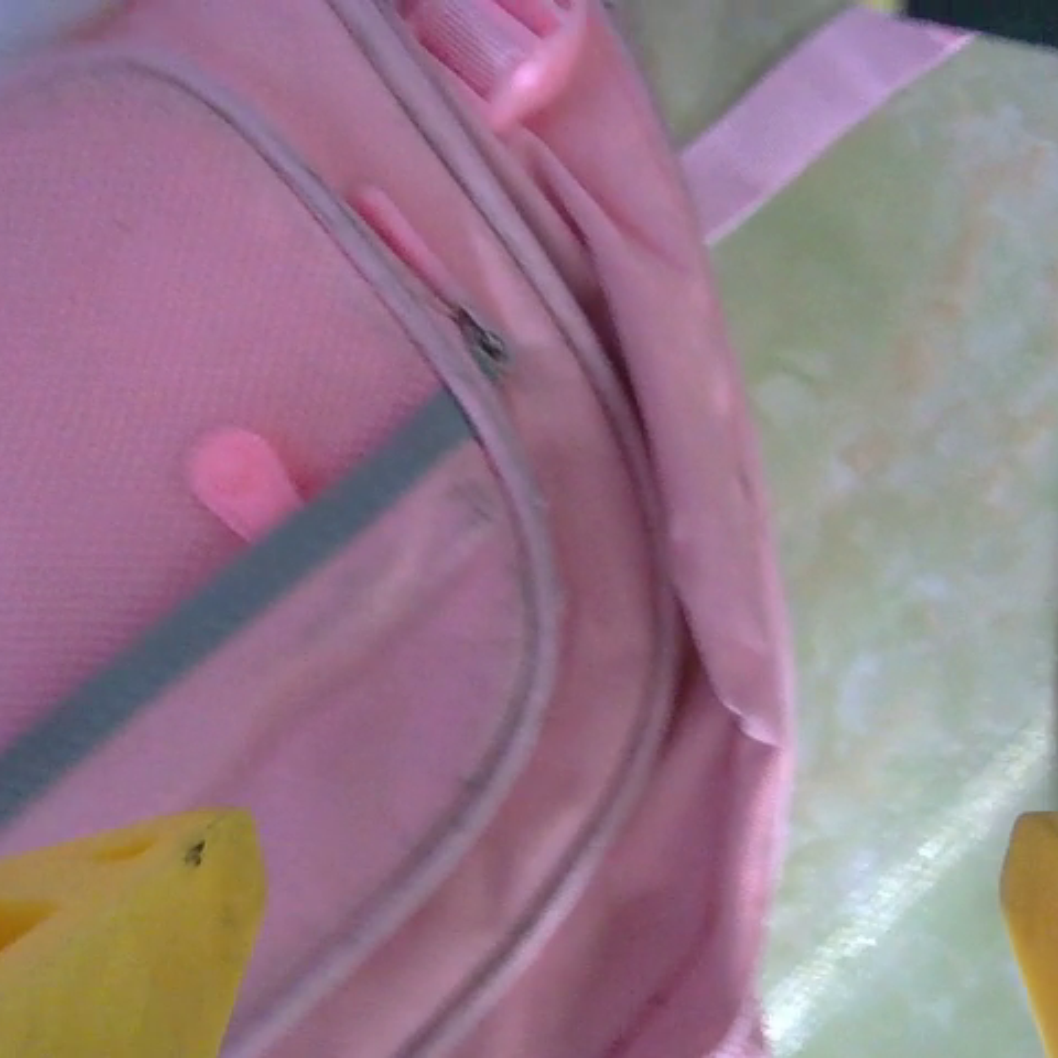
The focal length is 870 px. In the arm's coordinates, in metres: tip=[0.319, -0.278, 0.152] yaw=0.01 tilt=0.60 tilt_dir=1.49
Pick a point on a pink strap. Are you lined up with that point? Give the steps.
Pink strap: pixel (865, 56)
Going straight down, the gripper lands at: (601, 686)
Offset right in the picture ≈ 0.072 m
Offset up in the picture ≈ 0.177 m
Picture right, in the arm's axes = (cos(yaw), sin(yaw)) = (cos(0.01), sin(0.01)) = (1.000, 0.010)
Picture up, in the arm's axes = (-sin(yaw), cos(yaw)) = (-0.010, 1.000)
Move = offset right × picture right + offset up × picture up = 0.072 × (1.000, 0.010) + 0.177 × (-0.010, 1.000) = (0.070, 0.178) m
Target = tip + move = (0.319, -0.278) + (0.070, 0.178) = (0.389, -0.100) m
Distance to move = √(0.070² + 0.178²) = 0.191 m
Lined up (within 0.02 m)? 0.191 ≥ 0.02, so no
